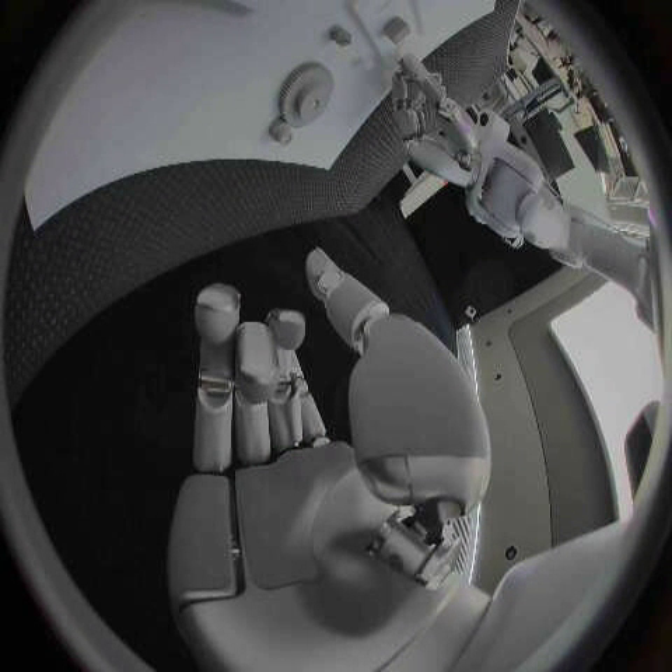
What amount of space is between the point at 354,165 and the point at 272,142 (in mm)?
252

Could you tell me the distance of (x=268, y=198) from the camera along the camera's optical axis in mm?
254

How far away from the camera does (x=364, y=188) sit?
1.668ft

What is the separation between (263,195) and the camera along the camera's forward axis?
241mm

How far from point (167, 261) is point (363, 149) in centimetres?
37.5

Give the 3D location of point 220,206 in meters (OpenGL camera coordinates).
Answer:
(-0.139, 0.129, -0.192)

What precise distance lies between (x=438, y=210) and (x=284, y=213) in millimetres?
2787

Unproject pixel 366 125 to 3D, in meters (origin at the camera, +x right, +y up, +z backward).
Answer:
(0.059, 0.283, -0.239)

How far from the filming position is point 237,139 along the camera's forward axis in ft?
0.429

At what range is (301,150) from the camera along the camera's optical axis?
0.209 m

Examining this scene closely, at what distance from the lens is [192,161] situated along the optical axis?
4.52 inches

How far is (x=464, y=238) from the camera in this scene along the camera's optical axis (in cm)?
223.9

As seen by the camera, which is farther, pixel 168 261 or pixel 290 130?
pixel 168 261

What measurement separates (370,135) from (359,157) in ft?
0.179

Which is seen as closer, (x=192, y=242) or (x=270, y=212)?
(x=192, y=242)

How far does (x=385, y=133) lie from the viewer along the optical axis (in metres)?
0.292

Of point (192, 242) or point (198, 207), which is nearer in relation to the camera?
point (198, 207)

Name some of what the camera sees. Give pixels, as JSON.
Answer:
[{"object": "board", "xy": [168, 98]}]
